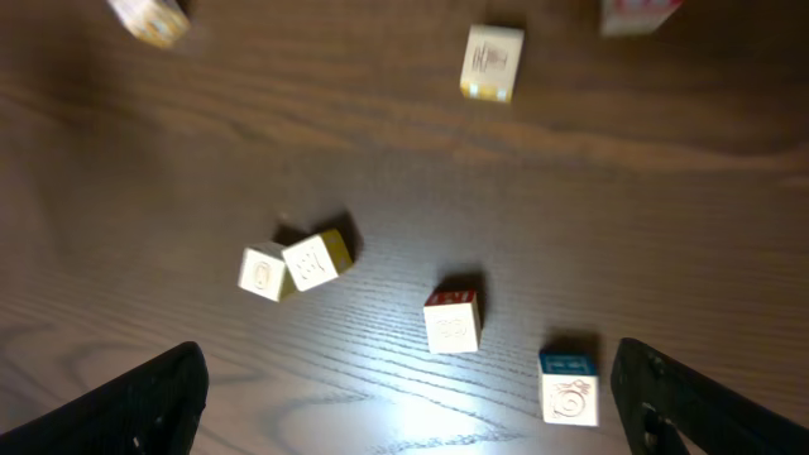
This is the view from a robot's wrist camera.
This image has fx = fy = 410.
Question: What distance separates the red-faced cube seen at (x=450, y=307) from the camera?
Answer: 0.247 meters

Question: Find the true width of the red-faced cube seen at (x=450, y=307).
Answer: 0.032 meters

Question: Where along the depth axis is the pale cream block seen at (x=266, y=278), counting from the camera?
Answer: 0.277 meters

